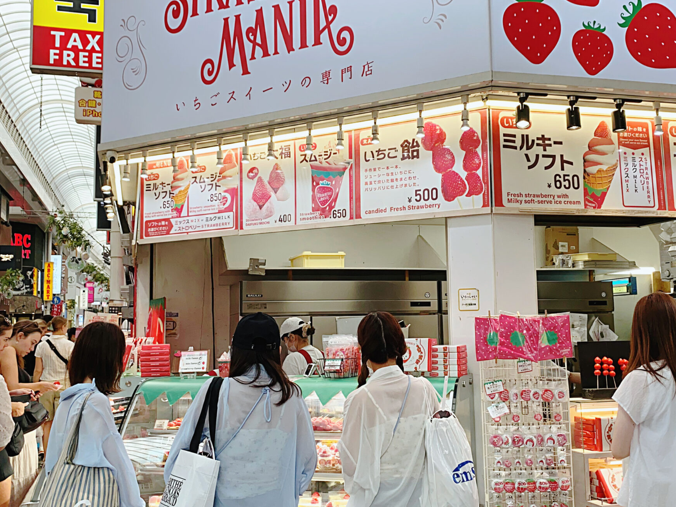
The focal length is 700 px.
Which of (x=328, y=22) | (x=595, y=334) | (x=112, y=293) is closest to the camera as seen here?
(x=328, y=22)

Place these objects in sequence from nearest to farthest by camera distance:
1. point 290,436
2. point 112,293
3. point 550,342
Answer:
point 290,436 < point 550,342 < point 112,293

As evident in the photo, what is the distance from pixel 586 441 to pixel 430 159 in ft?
7.12

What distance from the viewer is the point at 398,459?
3.42m

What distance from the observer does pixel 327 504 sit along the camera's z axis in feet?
14.6

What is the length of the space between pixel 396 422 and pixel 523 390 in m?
1.12

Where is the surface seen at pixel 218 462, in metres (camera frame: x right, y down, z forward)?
(-0.52, 0.91, 3.08)

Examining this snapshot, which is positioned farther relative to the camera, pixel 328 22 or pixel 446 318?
pixel 446 318

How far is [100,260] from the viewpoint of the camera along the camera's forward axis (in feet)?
153

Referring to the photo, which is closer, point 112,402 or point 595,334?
point 112,402

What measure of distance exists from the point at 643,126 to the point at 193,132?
329 centimetres

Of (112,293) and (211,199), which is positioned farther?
(112,293)

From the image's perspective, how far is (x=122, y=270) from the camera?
428 inches

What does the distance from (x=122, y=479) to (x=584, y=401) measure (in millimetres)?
2991

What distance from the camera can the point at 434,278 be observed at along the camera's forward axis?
314 inches

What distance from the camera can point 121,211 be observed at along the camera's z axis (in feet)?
29.7

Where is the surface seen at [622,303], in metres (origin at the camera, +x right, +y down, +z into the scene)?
(3.55, 0.63, 8.50)

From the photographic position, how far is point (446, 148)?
4767mm

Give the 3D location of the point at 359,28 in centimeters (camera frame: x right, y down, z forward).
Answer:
(15, -155, 479)

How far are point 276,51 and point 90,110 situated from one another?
3874 millimetres

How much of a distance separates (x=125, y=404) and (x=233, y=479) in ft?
7.43

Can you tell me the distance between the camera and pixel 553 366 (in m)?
4.25

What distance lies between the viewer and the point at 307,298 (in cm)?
787
